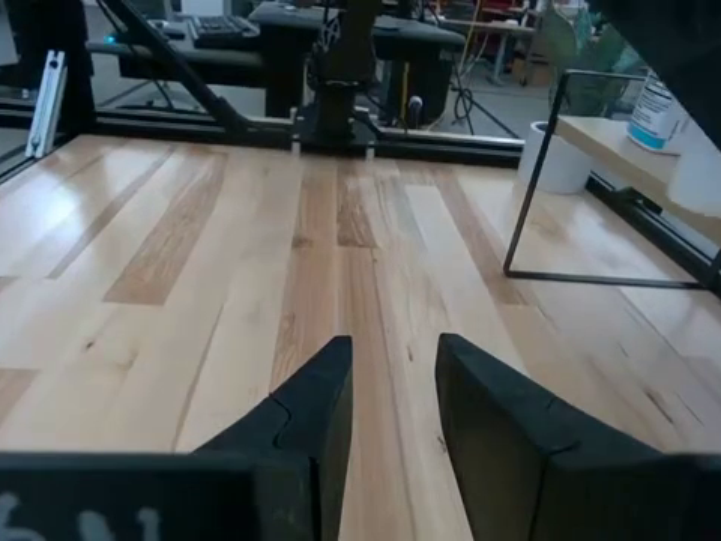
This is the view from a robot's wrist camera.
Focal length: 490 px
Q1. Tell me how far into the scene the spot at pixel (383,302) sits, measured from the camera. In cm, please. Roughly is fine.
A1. About 40 cm.

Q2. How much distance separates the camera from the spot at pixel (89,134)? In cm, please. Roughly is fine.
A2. About 72 cm.

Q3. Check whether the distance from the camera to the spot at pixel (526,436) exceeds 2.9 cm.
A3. Yes.

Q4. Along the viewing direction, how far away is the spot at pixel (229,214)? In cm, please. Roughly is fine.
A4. About 51 cm.

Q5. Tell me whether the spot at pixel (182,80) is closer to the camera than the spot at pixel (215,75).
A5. Yes.

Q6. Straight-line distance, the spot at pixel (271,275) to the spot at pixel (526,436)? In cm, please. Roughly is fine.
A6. About 37 cm.

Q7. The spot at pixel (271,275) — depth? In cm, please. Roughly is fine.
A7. About 41 cm.

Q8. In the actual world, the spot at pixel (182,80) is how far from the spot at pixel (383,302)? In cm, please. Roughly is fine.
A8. About 54 cm.

